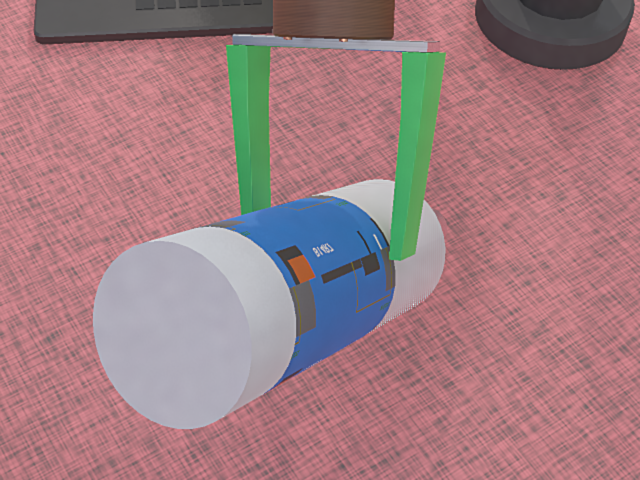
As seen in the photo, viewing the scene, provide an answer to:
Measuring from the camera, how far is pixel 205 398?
475 millimetres

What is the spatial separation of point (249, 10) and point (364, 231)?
416mm

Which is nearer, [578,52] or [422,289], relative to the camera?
[422,289]

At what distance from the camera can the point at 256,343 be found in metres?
0.462

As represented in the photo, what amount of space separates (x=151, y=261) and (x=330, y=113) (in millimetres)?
422

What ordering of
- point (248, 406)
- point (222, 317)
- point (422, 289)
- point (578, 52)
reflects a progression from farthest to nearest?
point (578, 52)
point (248, 406)
point (422, 289)
point (222, 317)

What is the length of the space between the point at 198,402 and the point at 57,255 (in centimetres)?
33.1

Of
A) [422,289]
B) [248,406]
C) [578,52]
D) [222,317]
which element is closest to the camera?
[222,317]

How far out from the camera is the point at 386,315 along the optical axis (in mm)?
604

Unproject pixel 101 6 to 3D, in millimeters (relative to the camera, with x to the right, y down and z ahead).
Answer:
(-192, -205, 926)

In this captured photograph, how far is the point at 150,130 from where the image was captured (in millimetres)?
852

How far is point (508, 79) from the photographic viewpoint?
2.977 ft

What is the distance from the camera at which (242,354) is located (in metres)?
0.461

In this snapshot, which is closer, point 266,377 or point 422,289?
point 266,377

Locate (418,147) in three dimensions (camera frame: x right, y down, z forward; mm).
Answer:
(53, -50, 564)

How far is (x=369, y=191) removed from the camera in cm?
63.0

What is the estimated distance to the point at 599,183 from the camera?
0.837 meters

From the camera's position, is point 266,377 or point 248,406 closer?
point 266,377

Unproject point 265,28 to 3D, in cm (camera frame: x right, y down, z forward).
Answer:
(-4.8, -18.6, 92.3)

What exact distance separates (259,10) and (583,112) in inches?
11.61

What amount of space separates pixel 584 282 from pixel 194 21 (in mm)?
403

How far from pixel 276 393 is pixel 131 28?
1.230 ft

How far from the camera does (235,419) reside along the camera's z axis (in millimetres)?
694
